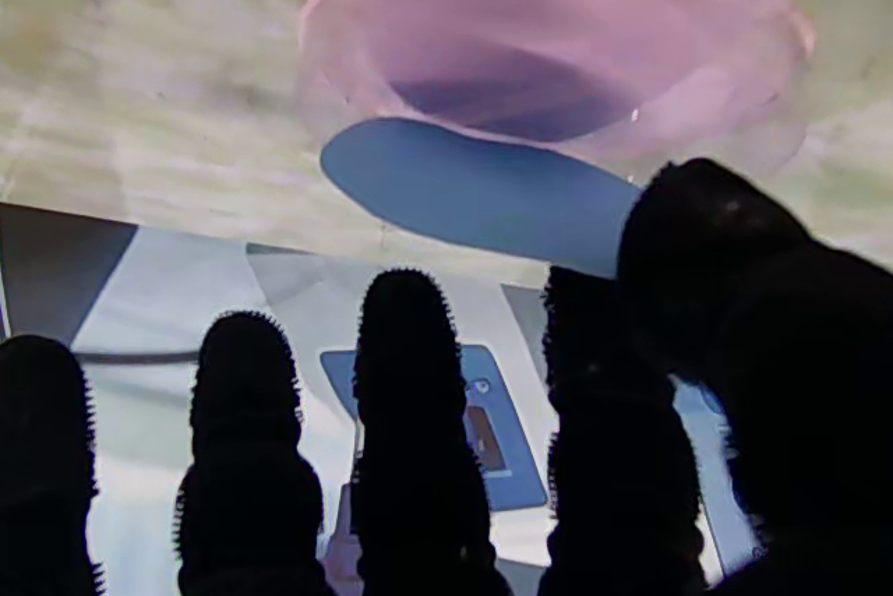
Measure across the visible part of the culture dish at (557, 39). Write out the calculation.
Real size ≈ 8.5 cm
Edge pixels: (301, 14), (800, 64)
Size in pixels = sqrt((800 - 301)^2 + (64 - 14)^2) = 501 px
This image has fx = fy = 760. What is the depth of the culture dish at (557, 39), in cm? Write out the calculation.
Depth = focal length * real size / size in pixels = 760 * 8.5 / 501 = 12.9 cm
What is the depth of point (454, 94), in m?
0.154
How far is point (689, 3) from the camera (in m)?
0.112
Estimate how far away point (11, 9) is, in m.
0.138
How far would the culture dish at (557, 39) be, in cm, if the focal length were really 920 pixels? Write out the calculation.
Depth = focal length * real size / size in pixels = 920 * 8.5 / 501 = 15.6 cm
